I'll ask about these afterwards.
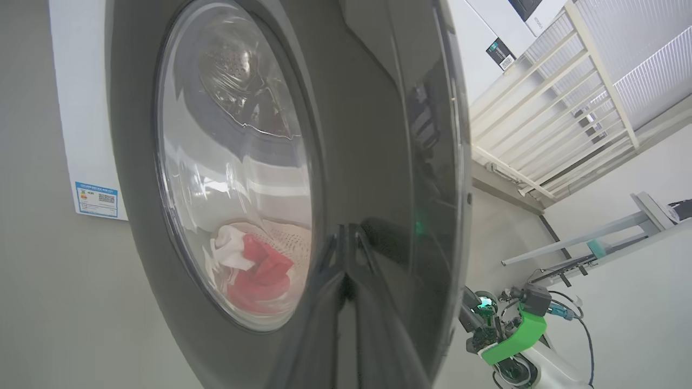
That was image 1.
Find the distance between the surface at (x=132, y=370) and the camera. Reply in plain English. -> The surface at (x=132, y=370) lies at roughly 20.0 inches from the camera.
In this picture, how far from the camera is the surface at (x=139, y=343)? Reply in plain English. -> Looking through the camera, the surface at (x=139, y=343) is about 21.4 inches away.
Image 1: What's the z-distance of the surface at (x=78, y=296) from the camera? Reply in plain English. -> The photo places the surface at (x=78, y=296) at a depth of 21.0 inches.
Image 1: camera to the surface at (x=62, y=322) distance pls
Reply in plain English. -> The camera sees the surface at (x=62, y=322) at a depth of 19.4 inches.
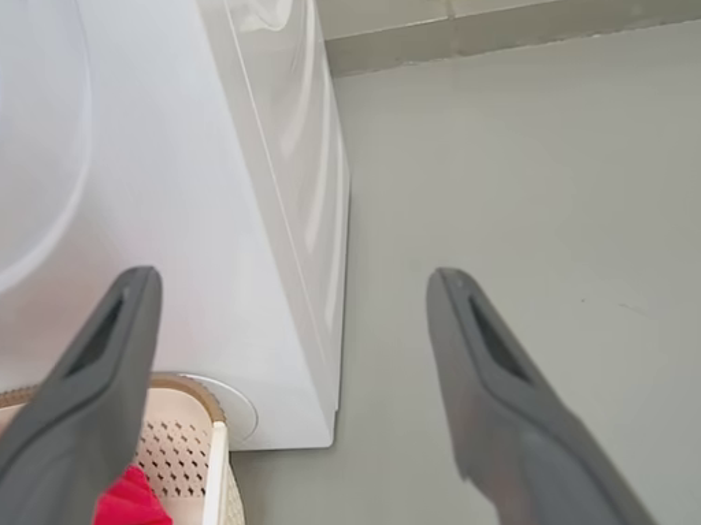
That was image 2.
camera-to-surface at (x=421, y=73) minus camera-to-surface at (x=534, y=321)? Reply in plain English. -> The distance from the camera to the surface at (x=421, y=73) minus the distance to the surface at (x=534, y=321) comes out to 20.1 inches.
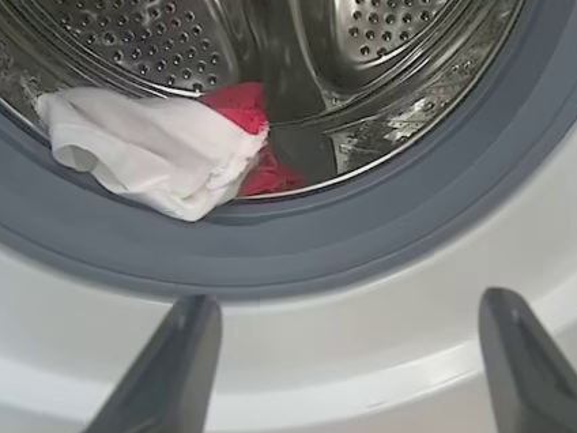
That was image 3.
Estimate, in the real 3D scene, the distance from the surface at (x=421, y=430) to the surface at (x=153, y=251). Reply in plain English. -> The direct distance between the surface at (x=421, y=430) and the surface at (x=153, y=251) works out to 7.6 inches.
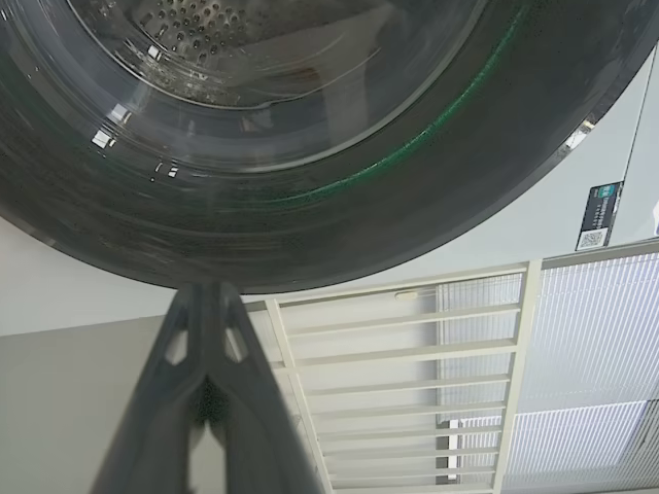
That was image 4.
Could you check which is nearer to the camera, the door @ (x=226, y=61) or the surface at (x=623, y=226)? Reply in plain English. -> Out of the door @ (x=226, y=61) and the surface at (x=623, y=226), closest to the camera is the door @ (x=226, y=61).
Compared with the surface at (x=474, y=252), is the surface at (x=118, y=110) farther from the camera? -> no
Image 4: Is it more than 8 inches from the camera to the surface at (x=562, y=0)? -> yes
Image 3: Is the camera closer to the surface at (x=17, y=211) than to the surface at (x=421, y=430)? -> yes
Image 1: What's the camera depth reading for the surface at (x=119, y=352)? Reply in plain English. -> The surface at (x=119, y=352) lies at roughly 20.3 inches from the camera.
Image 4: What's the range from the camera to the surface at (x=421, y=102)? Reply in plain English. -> Measured from the camera, the surface at (x=421, y=102) is 14.2 inches away.
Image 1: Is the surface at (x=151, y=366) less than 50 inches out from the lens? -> yes
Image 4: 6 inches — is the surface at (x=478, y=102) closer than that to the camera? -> no
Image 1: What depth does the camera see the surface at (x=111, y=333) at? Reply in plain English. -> By my estimate, the surface at (x=111, y=333) is 20.8 inches from the camera.
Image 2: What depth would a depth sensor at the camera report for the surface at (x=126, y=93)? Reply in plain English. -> The distance from the camera to the surface at (x=126, y=93) is 15.2 inches.
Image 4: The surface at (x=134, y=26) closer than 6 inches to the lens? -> no
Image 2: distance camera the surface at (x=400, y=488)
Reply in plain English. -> By my estimate, the surface at (x=400, y=488) is 23.6 inches from the camera.
